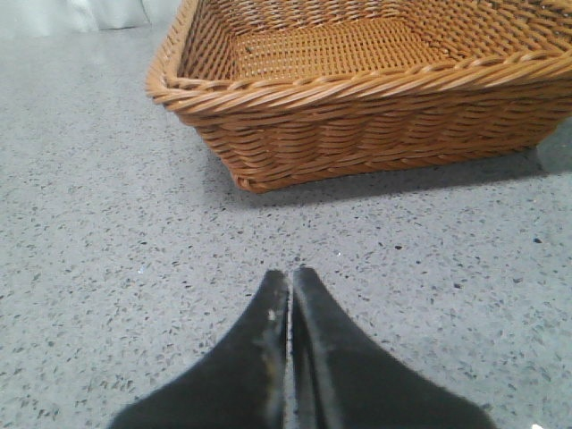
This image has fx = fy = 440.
Need depth of the spot at column 67, row 332 from the camera.
1: 11.8 centimeters
2: 8.1 centimeters
3: 5.6 centimeters
4: 17.2 centimeters
=> 4
Looking at this photo, is the spot at column 400, row 30 farther from the camera than the spot at column 538, row 202?
1: No
2: Yes
=> 2
distance from camera to the spot at column 323, row 88?
1: 12.7 centimeters
2: 8.9 centimeters
3: 25.7 centimeters
4: 18.0 centimeters
=> 4
Along the camera's viewing axis, how much farther is the spot at column 547, row 177 than the spot at column 106, row 381?
1: 8.0 centimeters
2: 12.7 centimeters
=> 1
For this image, determine the depth of the spot at column 422, row 307.
1: 17.0 centimeters
2: 30.2 centimeters
=> 1
